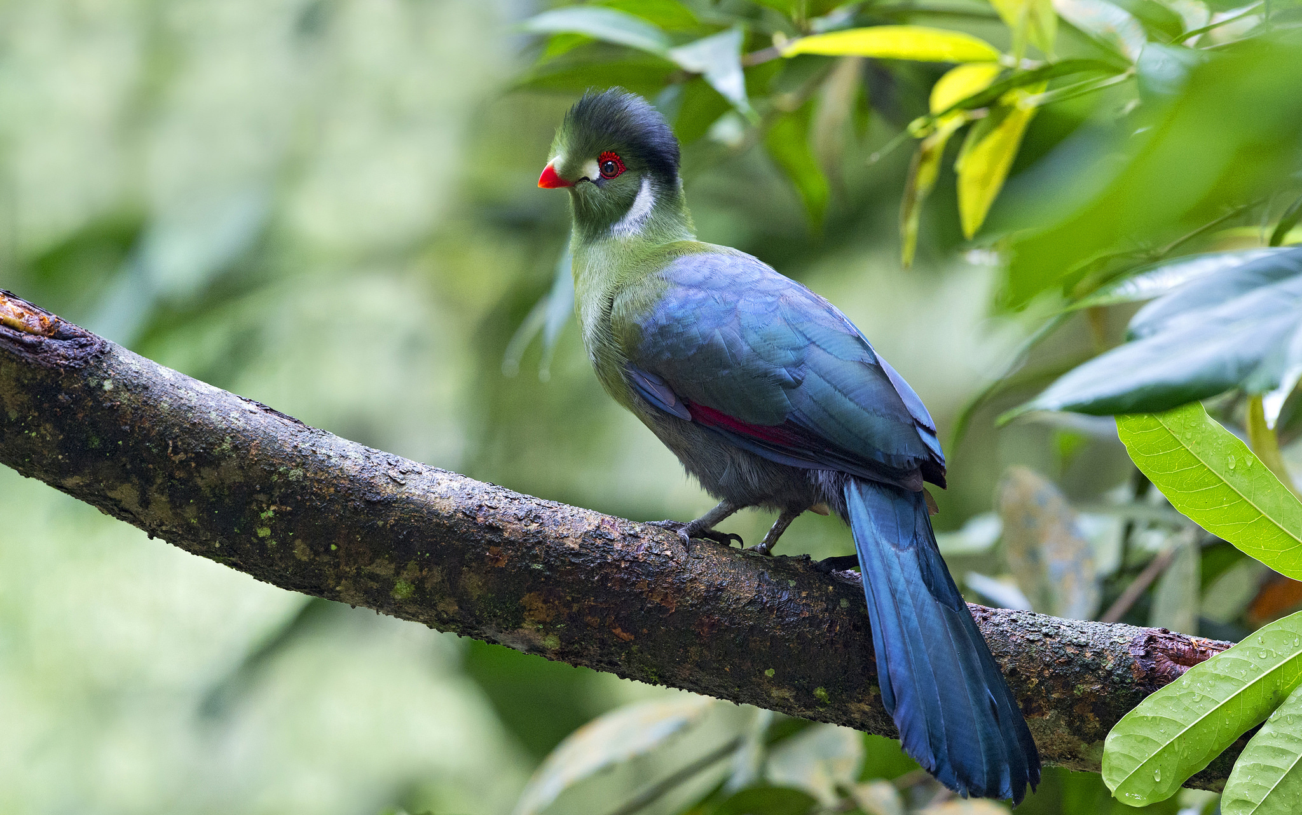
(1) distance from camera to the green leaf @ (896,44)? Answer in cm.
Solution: Roughly 64.3 cm.
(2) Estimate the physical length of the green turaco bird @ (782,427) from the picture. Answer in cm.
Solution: Roughly 40.2 cm.
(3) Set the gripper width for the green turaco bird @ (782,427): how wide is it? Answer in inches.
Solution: Roughly 5.1 in.
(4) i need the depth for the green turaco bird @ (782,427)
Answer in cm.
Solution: Roughly 59.7 cm.
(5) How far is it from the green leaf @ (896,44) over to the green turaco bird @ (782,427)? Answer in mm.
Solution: Roughly 212 mm.
